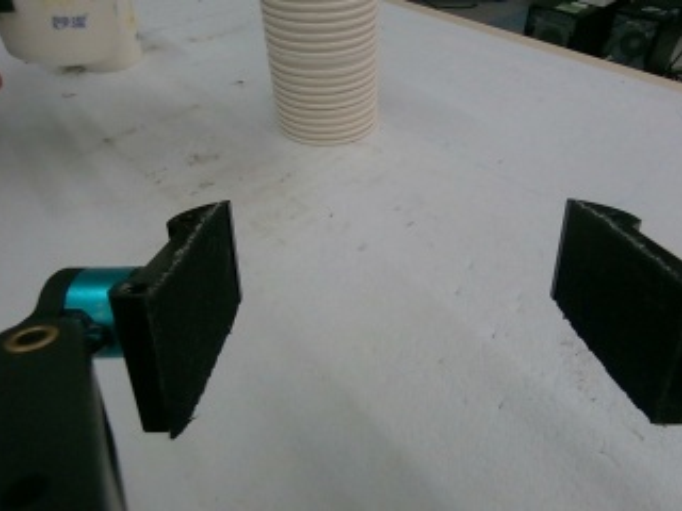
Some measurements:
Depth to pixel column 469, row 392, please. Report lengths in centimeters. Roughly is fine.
18 centimeters
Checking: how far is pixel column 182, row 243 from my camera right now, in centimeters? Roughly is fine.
9 centimeters
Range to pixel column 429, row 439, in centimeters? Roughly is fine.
17 centimeters
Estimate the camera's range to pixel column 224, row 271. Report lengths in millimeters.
101 millimeters
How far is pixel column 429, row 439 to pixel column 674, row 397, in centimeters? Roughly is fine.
11 centimeters
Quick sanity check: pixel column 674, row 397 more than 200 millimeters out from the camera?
nope
